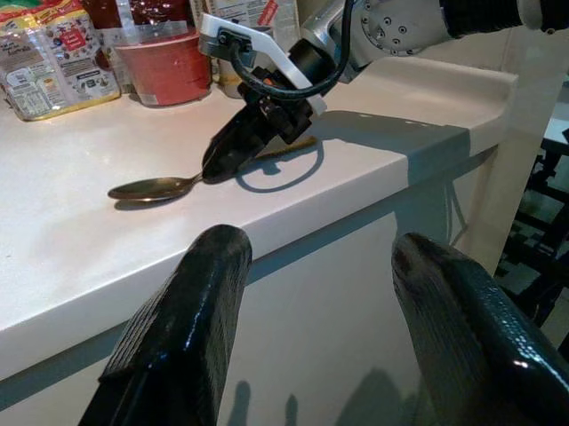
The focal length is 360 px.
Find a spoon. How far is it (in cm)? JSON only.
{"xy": [158, 190], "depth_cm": 29.9}
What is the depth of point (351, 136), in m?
0.363
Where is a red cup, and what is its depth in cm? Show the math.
Location: (169, 70)
Opposite edges: (132, 78), (208, 64)
Span in the image = sqrt((208 - 132)^2 + (78 - 64)^2) = 77 px
Actual span ≈ 10.4 cm
Depth = focal length * actual span / span in the image = 360 * 10.4 / 77 = 48.6 cm
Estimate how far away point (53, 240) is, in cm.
26.7
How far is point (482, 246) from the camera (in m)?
0.520
